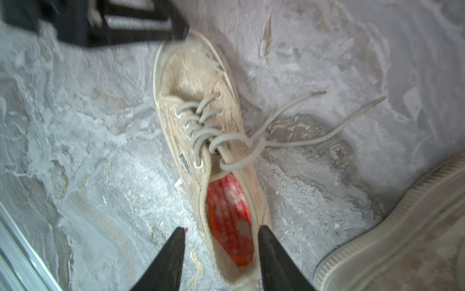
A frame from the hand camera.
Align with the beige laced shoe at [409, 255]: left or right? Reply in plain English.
Should be right.
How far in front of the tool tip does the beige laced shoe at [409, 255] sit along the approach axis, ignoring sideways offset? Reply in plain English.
2.7 cm in the pointing direction.
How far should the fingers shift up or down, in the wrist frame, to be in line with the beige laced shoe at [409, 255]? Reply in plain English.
Around 6.0 cm down, I think.
